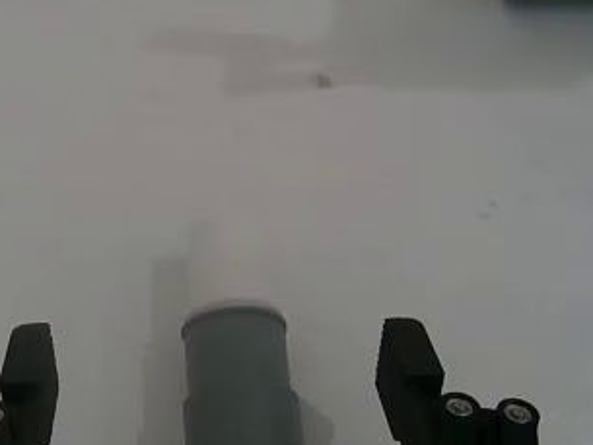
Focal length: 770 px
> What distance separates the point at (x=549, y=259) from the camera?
It's roughly 0.226 m from the lens.
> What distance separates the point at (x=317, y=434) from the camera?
It's roughly 0.192 m from the lens.
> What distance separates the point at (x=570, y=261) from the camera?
It's roughly 0.226 m from the lens.
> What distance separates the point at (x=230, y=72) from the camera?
It's roughly 0.261 m from the lens.
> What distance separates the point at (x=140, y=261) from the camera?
It's roughly 0.220 m from the lens.
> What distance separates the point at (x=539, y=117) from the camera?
It's roughly 0.257 m from the lens.
